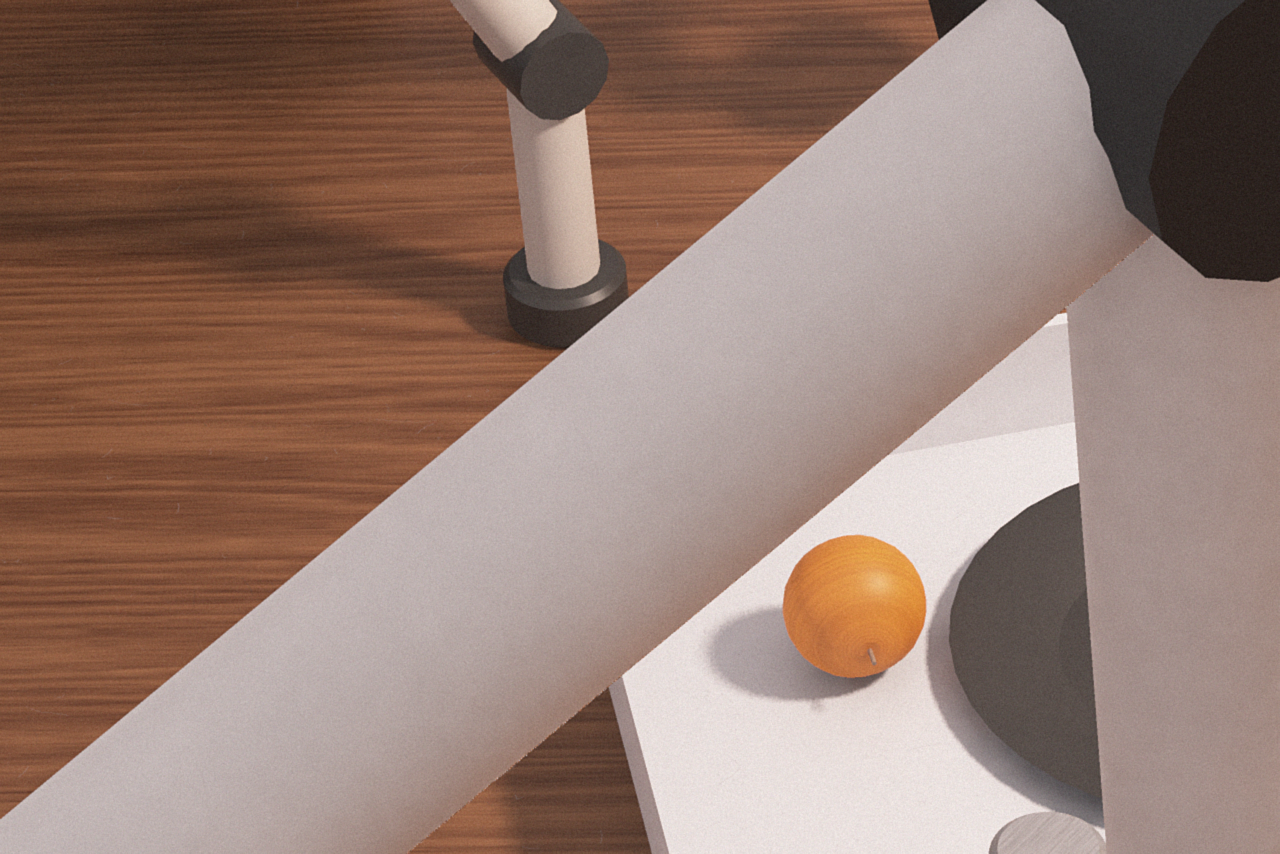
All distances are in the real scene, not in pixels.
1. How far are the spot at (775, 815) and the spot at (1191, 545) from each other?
Around 2.7 ft.
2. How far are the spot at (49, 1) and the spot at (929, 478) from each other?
Around 2.6 ft.
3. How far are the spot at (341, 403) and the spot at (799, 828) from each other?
Around 1.4 ft.
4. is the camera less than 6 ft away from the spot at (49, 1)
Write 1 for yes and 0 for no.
0
